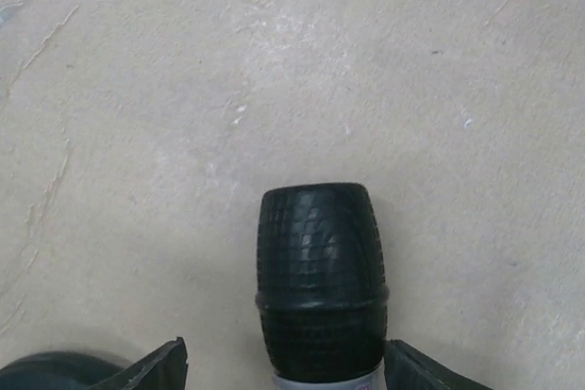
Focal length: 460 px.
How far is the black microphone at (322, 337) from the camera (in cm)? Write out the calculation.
Physical span ≈ 3.8 cm
Opposite edges: (264, 337), (384, 337)
Span in the image = 384 - 264 = 120 px
Distance = focal length × physical span / span in the image = 460 × 3.8 / 120 = 14.6 cm
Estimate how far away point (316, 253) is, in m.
0.142
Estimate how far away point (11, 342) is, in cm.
20.1
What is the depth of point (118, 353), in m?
0.194
